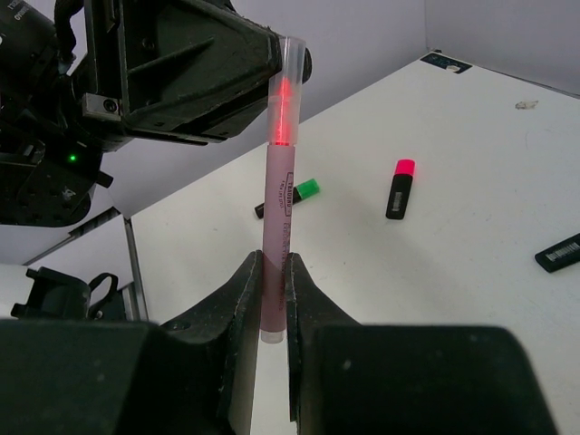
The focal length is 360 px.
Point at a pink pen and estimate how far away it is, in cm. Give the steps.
Position in the image: (285, 95)
Edge pixels: (268, 342), (289, 37)
Size in pixels = √((289 - 268)² + (342 - 37)²) = 306 px
Physical size ≈ 11.9 cm
Distance from the camera = focal length · physical size / size in pixels = 360 · 11.9 / 306 = 14.0 cm
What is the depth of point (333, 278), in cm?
44.1
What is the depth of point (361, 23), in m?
0.681
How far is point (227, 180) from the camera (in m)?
0.648
